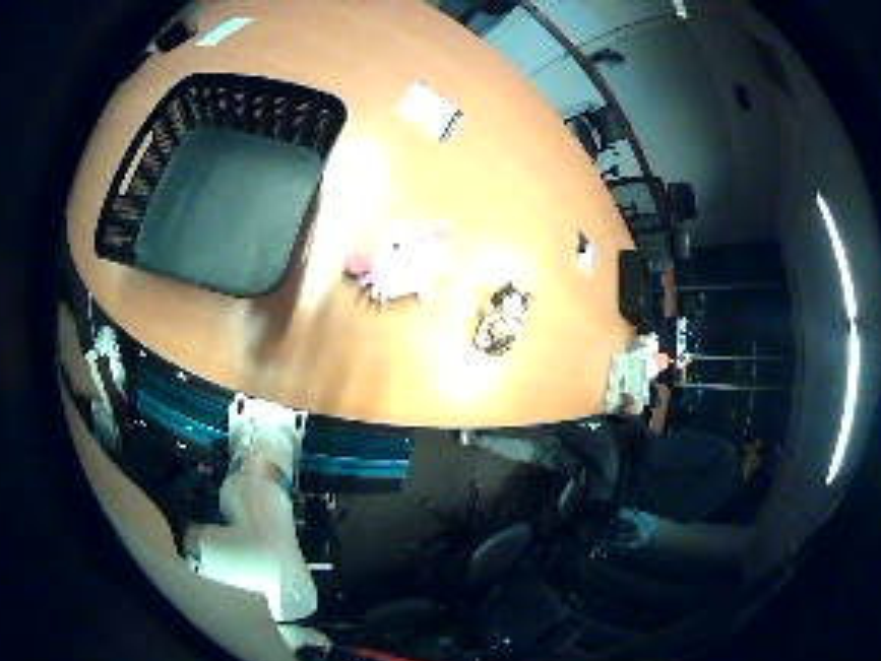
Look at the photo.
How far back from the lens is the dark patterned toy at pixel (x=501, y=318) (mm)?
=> Approx. 504 millimetres
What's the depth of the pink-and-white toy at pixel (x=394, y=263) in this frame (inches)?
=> Approx. 12.7 inches
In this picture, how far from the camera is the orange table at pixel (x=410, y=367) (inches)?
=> Approx. 16.6 inches
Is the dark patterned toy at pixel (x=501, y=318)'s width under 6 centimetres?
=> Nope
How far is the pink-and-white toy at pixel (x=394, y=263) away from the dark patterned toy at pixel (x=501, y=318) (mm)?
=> Approx. 272 millimetres
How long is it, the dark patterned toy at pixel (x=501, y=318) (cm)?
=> Approx. 16.3 centimetres
